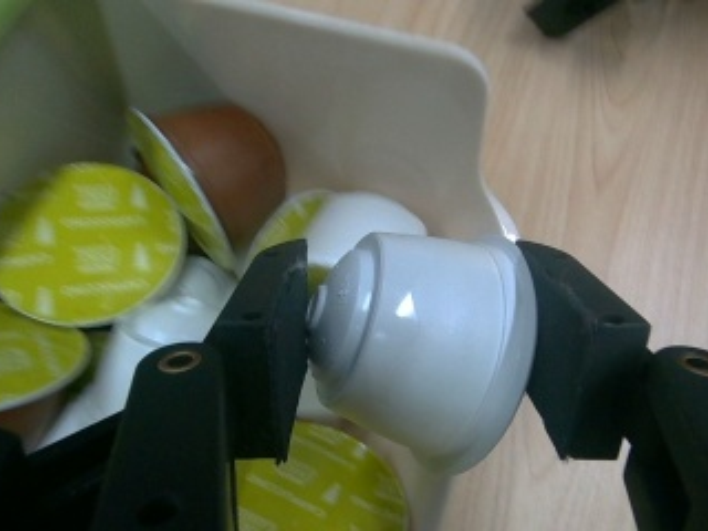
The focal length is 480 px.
In this picture, how far from the camera is the box seen at (x=383, y=100)? -> 5.1 inches
How far does the white capsule seen at (x=428, y=341) lie from the point of view of this shot? -> 3.2 inches
I'd like the distance from the camera to point (x=470, y=381). -> 3.2 inches
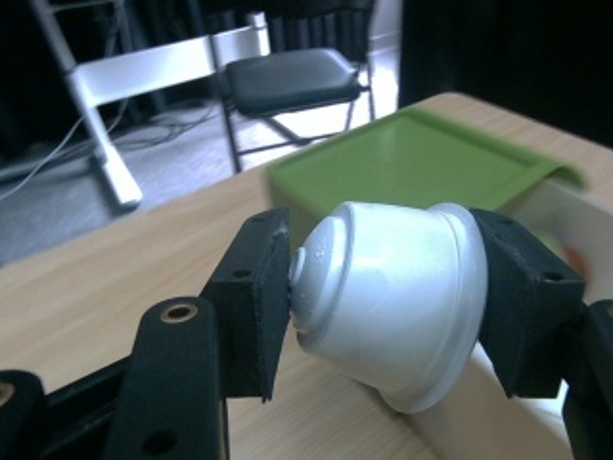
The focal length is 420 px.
In this picture, how far from the camera is the white capsule seen at (x=393, y=303)? -> 3.2 inches
How far does point (x=497, y=355) lie from the point of view of this shot? -> 3.2 inches
I'd like the distance from the camera to point (x=370, y=414). -> 10.4 inches
